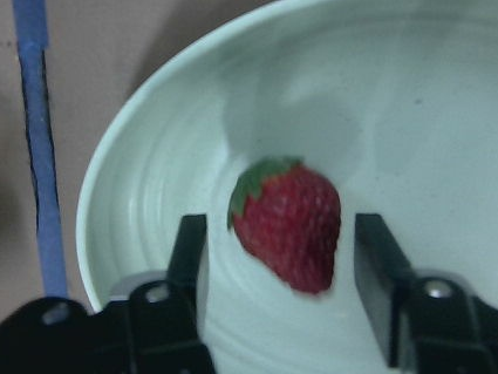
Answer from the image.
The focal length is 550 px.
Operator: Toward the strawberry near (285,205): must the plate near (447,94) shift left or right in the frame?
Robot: left
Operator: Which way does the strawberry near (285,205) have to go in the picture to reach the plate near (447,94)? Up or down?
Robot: up
